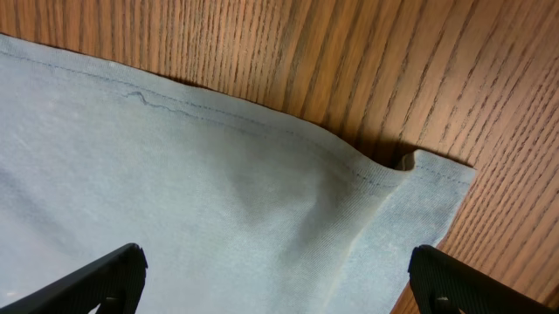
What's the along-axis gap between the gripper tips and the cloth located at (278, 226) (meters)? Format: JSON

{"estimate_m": 0.07}

